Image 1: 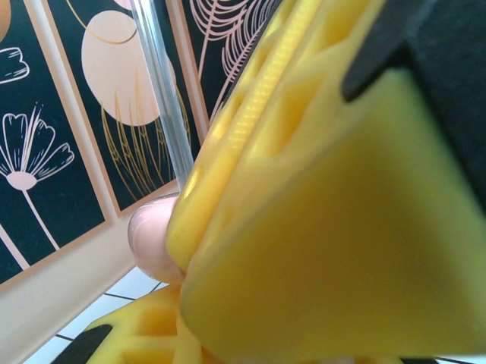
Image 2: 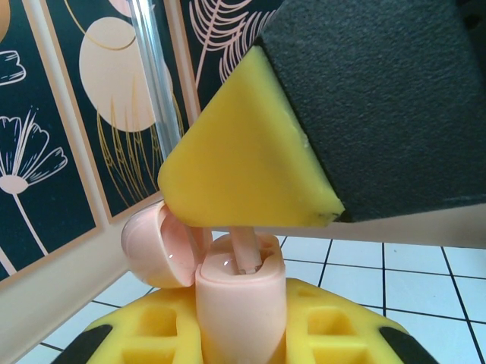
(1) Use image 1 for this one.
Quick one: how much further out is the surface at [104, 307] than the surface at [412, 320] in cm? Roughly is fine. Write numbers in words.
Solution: Fifty centimetres
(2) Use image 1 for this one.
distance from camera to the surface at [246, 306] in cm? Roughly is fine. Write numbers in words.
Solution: Four centimetres
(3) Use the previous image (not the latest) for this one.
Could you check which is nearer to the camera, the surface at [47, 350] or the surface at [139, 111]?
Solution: The surface at [47, 350]
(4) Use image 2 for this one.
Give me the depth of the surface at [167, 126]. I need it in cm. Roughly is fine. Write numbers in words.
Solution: Seventy-nine centimetres
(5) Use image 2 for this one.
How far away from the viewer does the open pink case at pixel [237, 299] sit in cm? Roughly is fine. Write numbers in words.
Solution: Six centimetres
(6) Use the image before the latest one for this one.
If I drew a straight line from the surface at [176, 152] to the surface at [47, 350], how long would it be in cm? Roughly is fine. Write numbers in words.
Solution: Fifty-one centimetres
